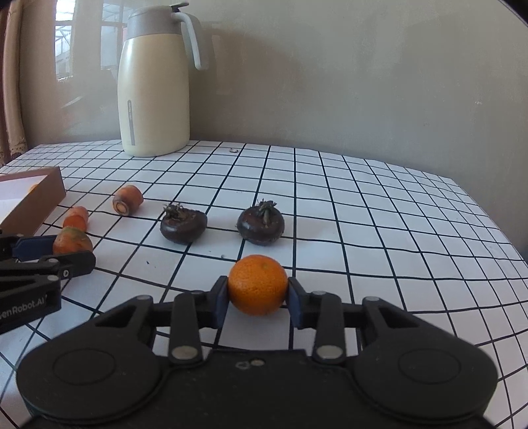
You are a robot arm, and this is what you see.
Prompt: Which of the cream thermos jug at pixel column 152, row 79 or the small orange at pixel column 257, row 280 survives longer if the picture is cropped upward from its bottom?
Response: the cream thermos jug

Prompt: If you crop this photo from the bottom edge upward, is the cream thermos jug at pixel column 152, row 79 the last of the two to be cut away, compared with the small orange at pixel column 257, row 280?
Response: yes

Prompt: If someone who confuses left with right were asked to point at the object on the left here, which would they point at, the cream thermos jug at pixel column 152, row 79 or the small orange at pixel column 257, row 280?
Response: the small orange

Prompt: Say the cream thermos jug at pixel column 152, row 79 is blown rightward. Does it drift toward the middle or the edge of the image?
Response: the middle

